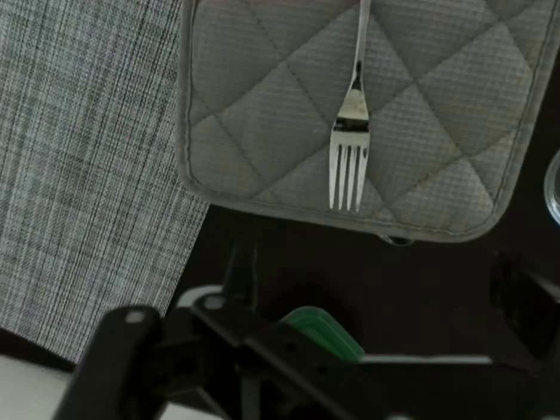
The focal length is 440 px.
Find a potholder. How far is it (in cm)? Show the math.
Position in the image: (460, 52)
Endpoints: (178, 120), (534, 120)
Apparent span = 534 - 178 = 356 px
True span ≈ 20.8 cm
Depth = focal length × true span / apparent span = 440 × 20.8 / 356 = 25.7 cm
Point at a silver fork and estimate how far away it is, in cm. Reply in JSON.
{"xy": [351, 136], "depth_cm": 25.5}
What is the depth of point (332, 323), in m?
0.379
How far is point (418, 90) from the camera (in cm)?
24.8
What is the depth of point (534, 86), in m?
0.244
